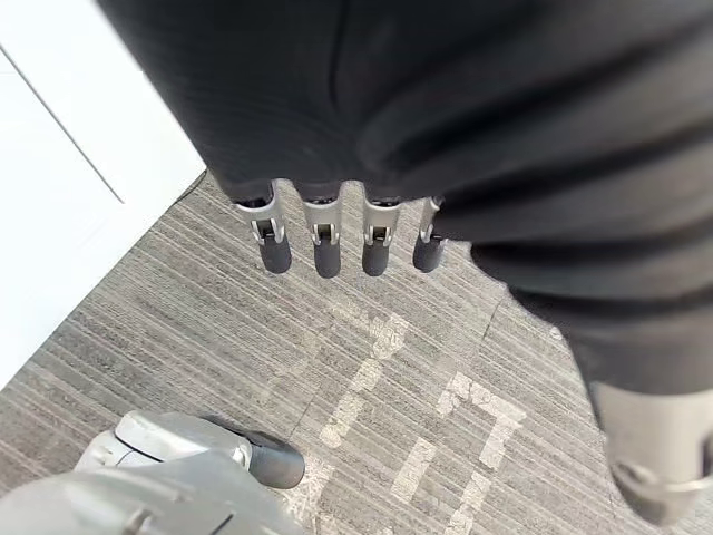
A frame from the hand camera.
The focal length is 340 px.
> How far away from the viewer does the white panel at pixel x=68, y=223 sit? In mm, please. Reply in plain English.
Somewhere near 420 mm.
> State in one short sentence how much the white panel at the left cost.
I can't tell what the white panel cost from the photo.
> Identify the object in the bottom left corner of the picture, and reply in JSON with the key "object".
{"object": "white and grey robotic part with a dark rounded tip"}
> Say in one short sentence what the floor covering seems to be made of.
It seems to be made of carpet-like woven fabric.
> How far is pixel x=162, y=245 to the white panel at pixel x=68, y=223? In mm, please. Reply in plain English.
157 mm or so.
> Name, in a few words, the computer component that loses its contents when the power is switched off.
RAM (random-access memory)
